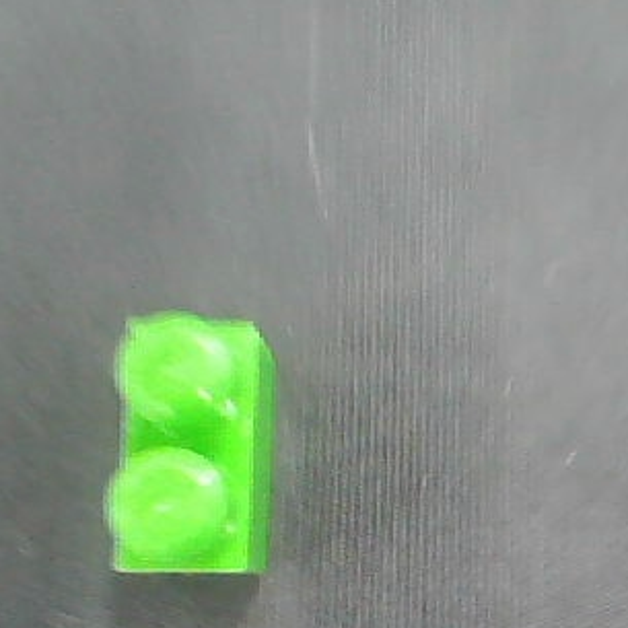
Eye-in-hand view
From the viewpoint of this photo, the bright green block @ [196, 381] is 0.243 m away.
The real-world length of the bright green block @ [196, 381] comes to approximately 0.061 m.
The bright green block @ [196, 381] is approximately 0.038 m in width.
